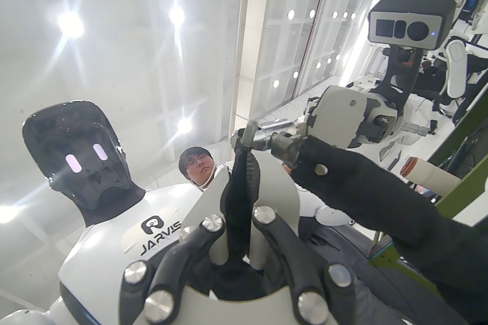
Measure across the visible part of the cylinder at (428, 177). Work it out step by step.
Physical span ~ 7.0 cm
Edges: (424, 187), (435, 166)
Apparent span = sqrt((435 - 424)**2 + (187 - 166)**2) = 24 px
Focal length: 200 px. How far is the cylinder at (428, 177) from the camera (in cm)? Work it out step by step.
Depth = focal length * physical span / apparent span = 200 * 7.0 / 24 = 58.3 cm
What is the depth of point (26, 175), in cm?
311.7
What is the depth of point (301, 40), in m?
6.172
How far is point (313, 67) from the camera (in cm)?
718.1
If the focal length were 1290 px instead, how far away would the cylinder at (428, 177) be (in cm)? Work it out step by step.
Depth = focal length * physical span / apparent span = 1290 * 7.0 / 24 = 376.2 cm
